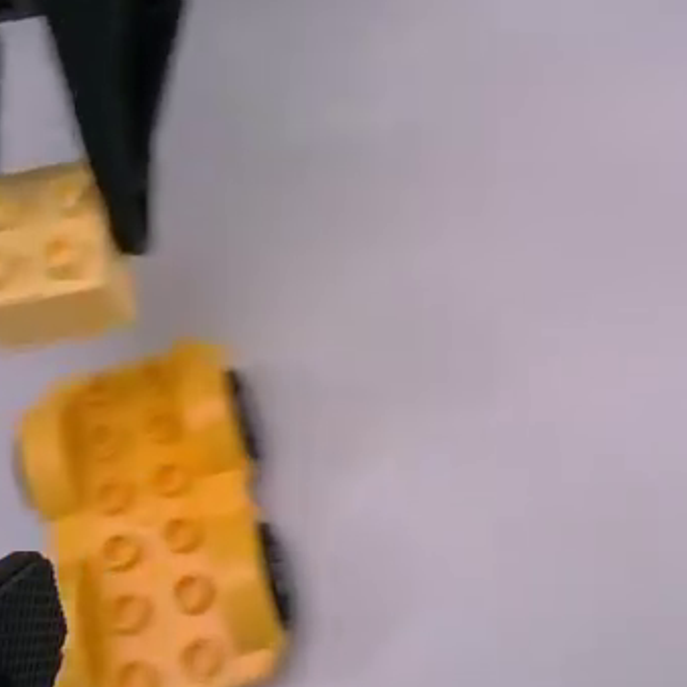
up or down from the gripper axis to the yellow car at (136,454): down
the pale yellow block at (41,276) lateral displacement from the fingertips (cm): left: 8.5
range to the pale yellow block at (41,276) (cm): 16.8
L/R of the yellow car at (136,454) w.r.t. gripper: left
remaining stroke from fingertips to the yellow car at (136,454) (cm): 10.5
